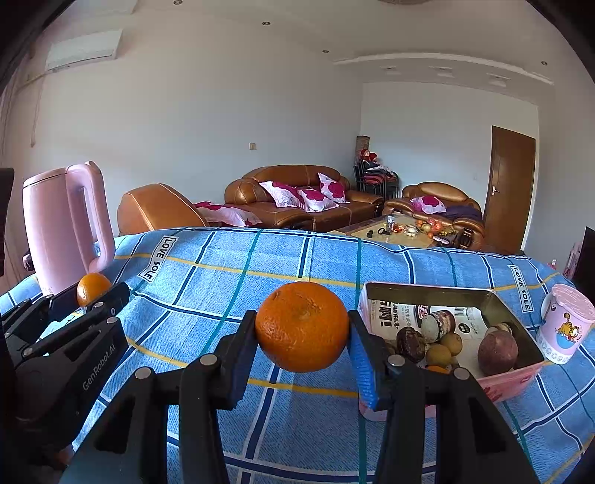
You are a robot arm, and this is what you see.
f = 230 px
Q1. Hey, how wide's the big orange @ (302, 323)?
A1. Around 4.2 cm.

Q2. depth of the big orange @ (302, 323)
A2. Around 9.4 cm.

